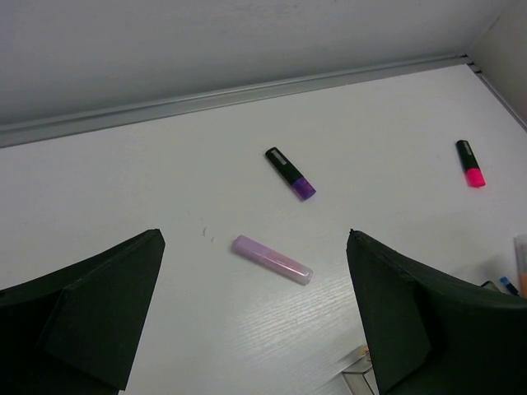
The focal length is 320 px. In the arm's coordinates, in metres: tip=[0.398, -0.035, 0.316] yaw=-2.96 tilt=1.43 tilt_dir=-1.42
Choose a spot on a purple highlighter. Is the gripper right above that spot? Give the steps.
Purple highlighter: at (293, 177)
Where the gripper would land: (223, 338)
Gap right in the picture ≈ 0.098 m
Gap up in the picture ≈ 0.239 m
Picture right, in the arm's axes = (cos(yaw), sin(yaw)) = (cos(-2.96), sin(-2.96)) = (-0.984, -0.181)
Picture up, in the arm's axes = (-sin(yaw), cos(yaw)) = (0.181, -0.984)
Move = gap right * picture right + gap up * picture up = 0.098 * (-0.984, -0.181) + 0.239 * (0.181, -0.984) = (-0.053, -0.253) m
Goal = tip + move = (0.398, -0.035) + (-0.053, -0.253) = (0.345, -0.288) m
Length of the move = sqrt((-0.053)^2 + (-0.253)^2) = 0.258 m
Lined up (within 0.02 m)? 0.258 >= 0.02, so no
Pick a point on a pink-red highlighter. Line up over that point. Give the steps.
Pink-red highlighter: at (244, 246)
Where the gripper would land: (223, 338)
Gap right in the picture ≈ 0.021 m
Gap up in the picture ≈ 0.117 m
Picture right, in the arm's axes = (cos(yaw), sin(yaw)) = (cos(-2.96), sin(-2.96)) = (-0.984, -0.181)
Picture up, in the arm's axes = (-sin(yaw), cos(yaw)) = (0.181, -0.984)
Move = gap right * picture right + gap up * picture up = 0.021 * (-0.984, -0.181) + 0.117 * (0.181, -0.984) = (0.001, -0.119) m
Goal = tip + move = (0.398, -0.035) + (0.001, -0.119) = (0.399, -0.154) m
Length of the move = sqrt(0.001^2 + (-0.119)^2) = 0.119 m
Lined up before moving (within 0.02 m)? 0.119 >= 0.02, so no
